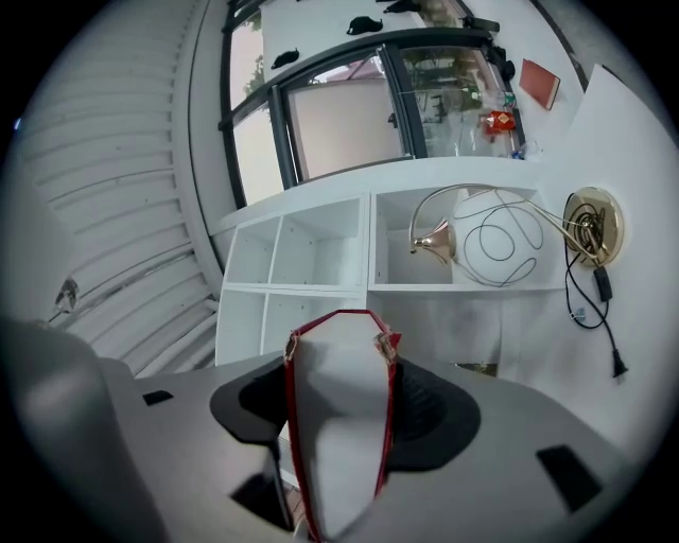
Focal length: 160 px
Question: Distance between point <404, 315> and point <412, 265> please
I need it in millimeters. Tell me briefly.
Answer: Looks like 198 mm.

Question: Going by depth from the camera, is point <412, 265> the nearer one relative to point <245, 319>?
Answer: yes

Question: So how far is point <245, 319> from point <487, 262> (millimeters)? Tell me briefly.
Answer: 918 mm

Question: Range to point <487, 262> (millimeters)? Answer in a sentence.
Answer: It's about 150 mm away.

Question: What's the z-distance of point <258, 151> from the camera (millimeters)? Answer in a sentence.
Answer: It's roughly 1207 mm from the lens.

